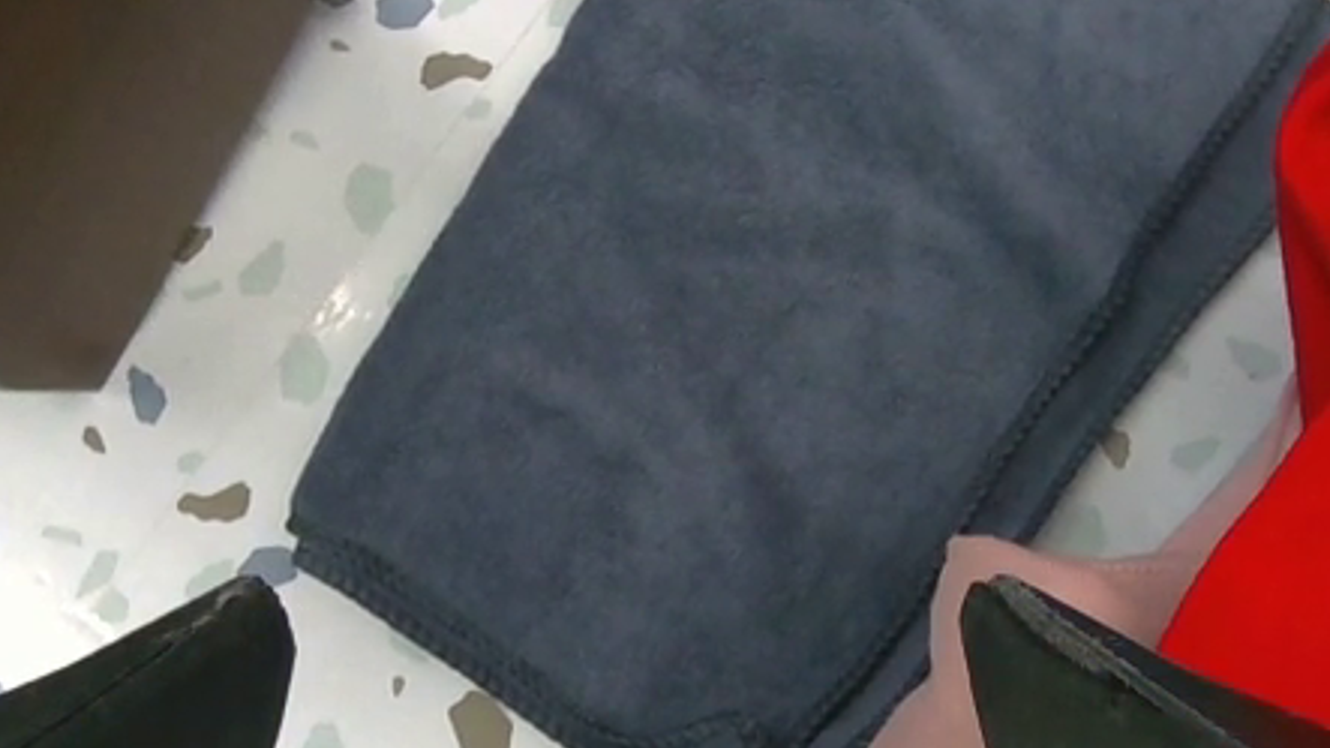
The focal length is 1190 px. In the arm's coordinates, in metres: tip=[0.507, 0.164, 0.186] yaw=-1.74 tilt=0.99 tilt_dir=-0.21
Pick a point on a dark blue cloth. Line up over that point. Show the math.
Dark blue cloth: at (881, 169)
Going straight down, the gripper lands at: (593, 598)
Error right in the picture ≈ 0.076 m
Error up in the picture ≈ 0.114 m
Picture right, in the arm's axes = (cos(yaw), sin(yaw)) = (cos(-1.74), sin(-1.74)) = (-0.168, -0.986)
Picture up, in the arm's axes = (-sin(yaw), cos(yaw)) = (0.986, -0.168)
Move = error right * picture right + error up * picture up = 0.076 * (-0.168, -0.986) + 0.114 * (0.986, -0.168) = (0.100, -0.094) m
New position = tip + move = (0.507, 0.164) + (0.100, -0.094) = (0.607, 0.070) m
Length of the move = sqrt(0.100^2 + (-0.094)^2) = 0.137 m
Lined up before moving (within 0.02 m)? 0.137 >= 0.02, so no
